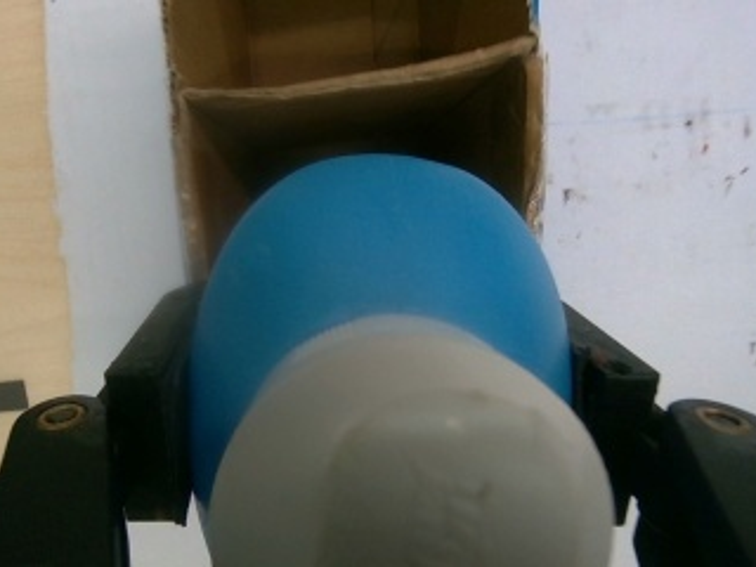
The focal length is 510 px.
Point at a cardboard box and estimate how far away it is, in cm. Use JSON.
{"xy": [357, 79], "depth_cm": 13.9}
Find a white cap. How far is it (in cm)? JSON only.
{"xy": [414, 459], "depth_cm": 4.9}
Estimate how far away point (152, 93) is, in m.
0.306
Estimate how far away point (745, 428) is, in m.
0.062
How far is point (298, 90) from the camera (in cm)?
14.0
